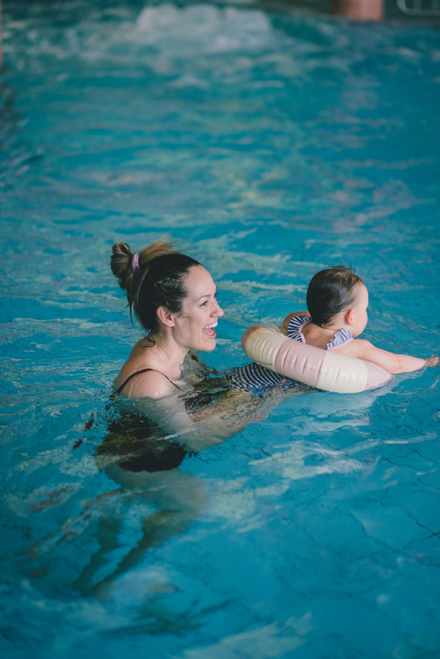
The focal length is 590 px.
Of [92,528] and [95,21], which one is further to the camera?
[95,21]

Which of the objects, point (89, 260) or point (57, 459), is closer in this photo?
point (57, 459)

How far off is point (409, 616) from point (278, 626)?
53cm

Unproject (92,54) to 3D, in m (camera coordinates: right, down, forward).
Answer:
(-3.03, -6.57, 14.05)

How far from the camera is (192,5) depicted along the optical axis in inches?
714

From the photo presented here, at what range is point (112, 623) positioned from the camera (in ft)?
7.56

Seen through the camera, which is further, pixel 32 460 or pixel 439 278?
pixel 439 278

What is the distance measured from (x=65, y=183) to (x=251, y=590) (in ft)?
20.7

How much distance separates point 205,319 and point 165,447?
712 millimetres

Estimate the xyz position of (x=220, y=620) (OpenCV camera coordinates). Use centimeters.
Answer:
(0, 117, 238)

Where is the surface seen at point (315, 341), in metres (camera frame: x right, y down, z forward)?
(0.59, 0.07, 3.66)

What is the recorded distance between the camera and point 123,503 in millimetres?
2797

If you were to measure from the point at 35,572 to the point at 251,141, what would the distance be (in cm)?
772

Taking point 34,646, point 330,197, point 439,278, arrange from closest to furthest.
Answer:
point 34,646, point 439,278, point 330,197

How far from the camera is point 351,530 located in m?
2.75

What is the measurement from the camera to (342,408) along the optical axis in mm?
3555

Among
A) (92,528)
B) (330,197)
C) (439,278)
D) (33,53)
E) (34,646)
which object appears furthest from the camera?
(33,53)

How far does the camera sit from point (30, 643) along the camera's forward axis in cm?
223

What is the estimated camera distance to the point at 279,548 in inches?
105

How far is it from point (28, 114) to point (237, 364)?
7790 mm

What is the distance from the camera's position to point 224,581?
8.36ft

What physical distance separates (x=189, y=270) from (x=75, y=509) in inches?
52.0

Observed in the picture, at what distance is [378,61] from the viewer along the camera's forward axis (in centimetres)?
1240
